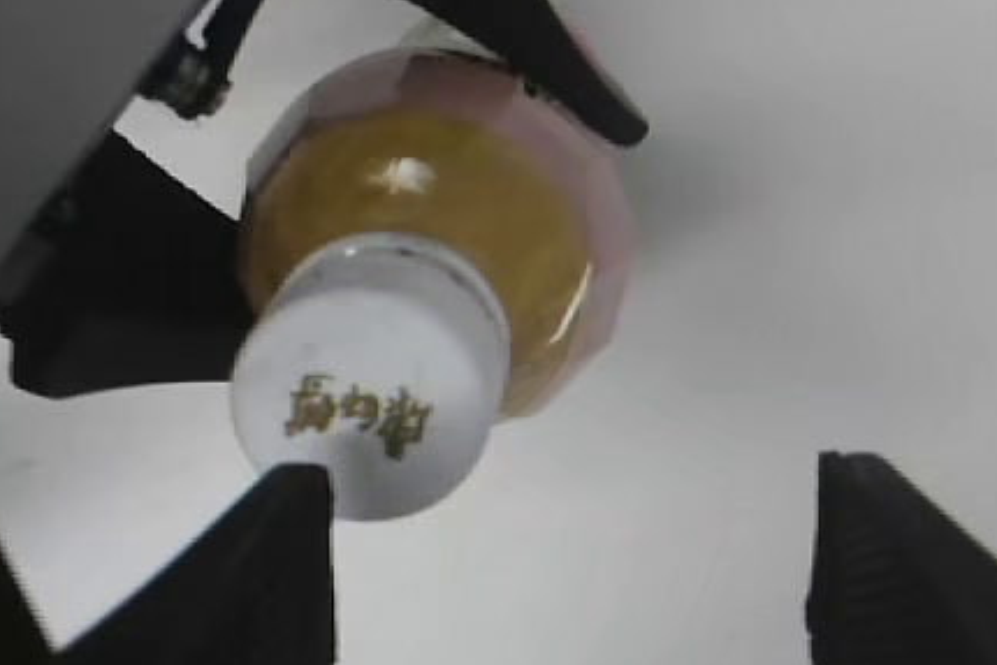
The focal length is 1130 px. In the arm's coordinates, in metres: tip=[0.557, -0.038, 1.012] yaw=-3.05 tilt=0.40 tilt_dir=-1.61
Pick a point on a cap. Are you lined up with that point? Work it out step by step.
Cap: pixel (362, 415)
Going straight down, the gripper lands at: (525, 364)
Gap right in the image ≈ -0.024 m
Gap up in the image ≈ 0.012 m, after correcting for the viewing angle (in raw pixels, the point is below the landing spot)
Image right, in the arm's axes = (cos(yaw), sin(yaw)) = (cos(-3.05), sin(-3.05)) = (-0.996, -0.091)
Image up, in the arm's axes = (-sin(yaw), cos(yaw)) = (0.091, -0.996)
Move = gap right * image right + gap up * image up = -0.024 * (-0.996, -0.091) + 0.012 * (0.091, -0.996) = (0.025, -0.010) m
Goal = tip + move = (0.557, -0.038) + (0.025, -0.010) = (0.582, -0.048) m
Distance to move = sqrt(0.025^2 + (-0.010)^2) = 0.027 m
Lined up (within 0.02 m)? 0.027 >= 0.02, so no
